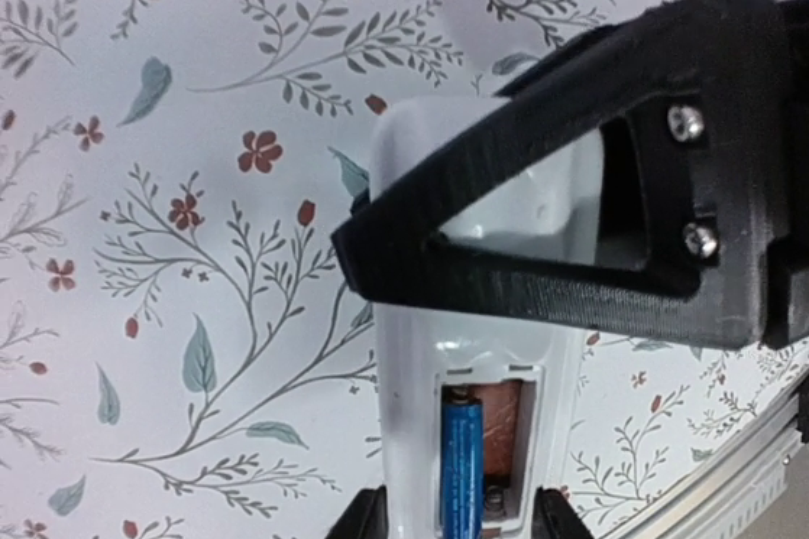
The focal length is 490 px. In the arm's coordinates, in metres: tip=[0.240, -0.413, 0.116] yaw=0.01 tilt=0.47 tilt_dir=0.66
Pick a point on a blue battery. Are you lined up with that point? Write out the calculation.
Blue battery: at (460, 414)
Going straight down, the gripper lands at: (429, 466)
Error right in the picture ~ 0.007 m
Error up in the picture ~ 0.015 m
Picture right, in the arm's axes = (cos(yaw), sin(yaw)) = (cos(0.01), sin(0.01)) = (1.000, 0.010)
Picture up, in the arm's axes = (-sin(yaw), cos(yaw)) = (-0.010, 1.000)
Move = error right * picture right + error up * picture up = 0.007 * (1.000, 0.010) + 0.015 * (-0.010, 1.000) = (0.007, 0.015) m
Target = tip + move = (0.240, -0.413) + (0.007, 0.015) = (0.247, -0.398) m
Length of the move = sqrt(0.007**2 + 0.015**2) = 0.017 m
Lined up (within 0.02 m)? 0.017 < 0.02, so yes
